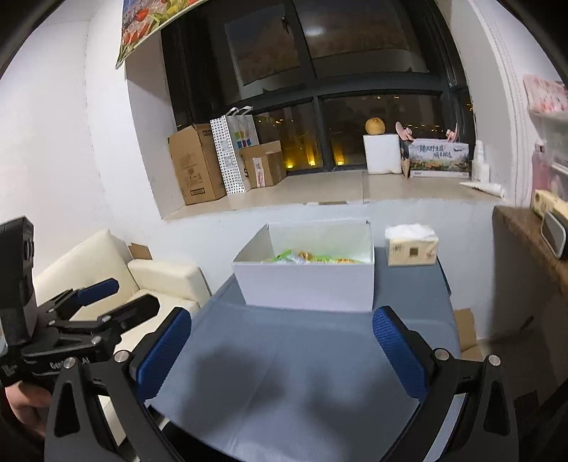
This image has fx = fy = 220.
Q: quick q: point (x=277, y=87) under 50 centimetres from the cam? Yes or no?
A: no
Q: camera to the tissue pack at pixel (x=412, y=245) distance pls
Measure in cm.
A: Its depth is about 45.9 centimetres.
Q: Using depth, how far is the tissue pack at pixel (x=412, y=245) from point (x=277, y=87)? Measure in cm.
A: It's about 111.0 centimetres.
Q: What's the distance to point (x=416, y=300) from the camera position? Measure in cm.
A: 38.5 centimetres, roughly.
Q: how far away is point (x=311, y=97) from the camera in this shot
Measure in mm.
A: Close to 933 millimetres.
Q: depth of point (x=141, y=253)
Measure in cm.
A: Somewhere near 119.9 centimetres.
